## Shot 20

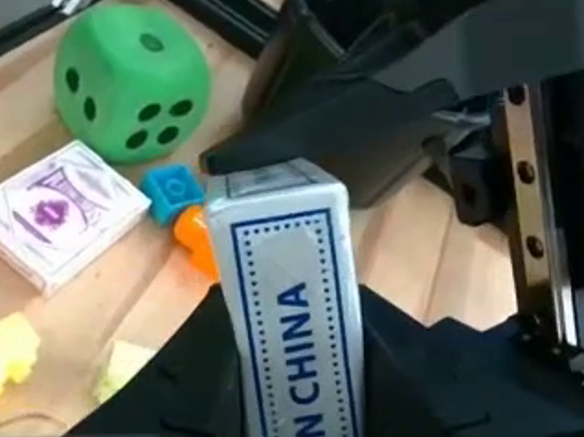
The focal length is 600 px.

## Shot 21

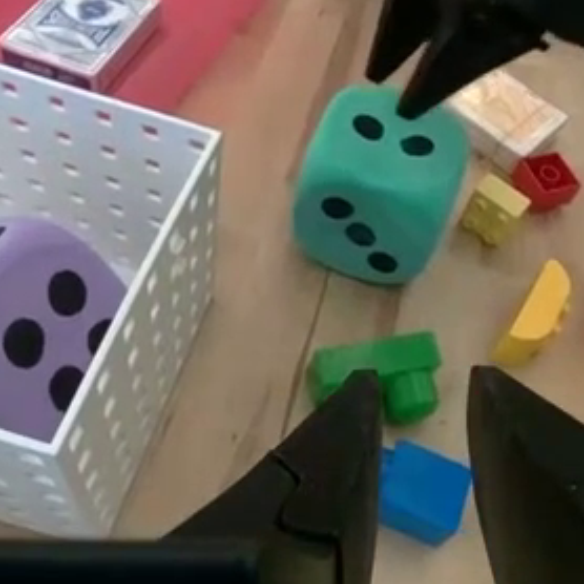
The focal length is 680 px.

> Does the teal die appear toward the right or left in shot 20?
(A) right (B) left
(B) left
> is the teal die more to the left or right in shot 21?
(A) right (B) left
(A) right
